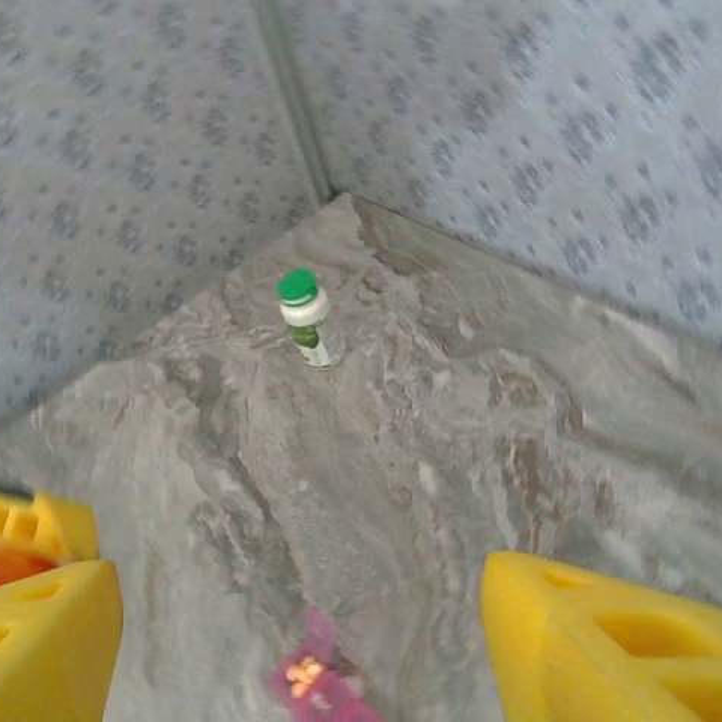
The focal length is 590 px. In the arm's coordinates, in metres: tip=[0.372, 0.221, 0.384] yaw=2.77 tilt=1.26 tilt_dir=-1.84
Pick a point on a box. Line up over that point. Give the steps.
Box: at (313, 676)
Where the gripper would land: below the image
Gap right in the image ≈ -0.097 m
Gap up in the image ≈ 0.104 m
Image right, in the arm's axes = (cos(yaw), sin(yaw)) = (cos(2.77), sin(2.77)) = (-0.932, 0.363)
Image up, in the arm's axes = (-sin(yaw), cos(yaw)) = (-0.363, -0.932)
Move = gap right × image right + gap up × image up = -0.097 × (-0.932, 0.363) + 0.104 × (-0.363, -0.932) = (0.053, -0.132) m
Goal = tip + move = (0.372, 0.221) + (0.053, -0.132) = (0.425, 0.089) m
Distance to move = √(0.053² + (-0.132)²) = 0.142 m
Lined up to begin with (within 0.02 m)? 0.142 ≥ 0.02, so no
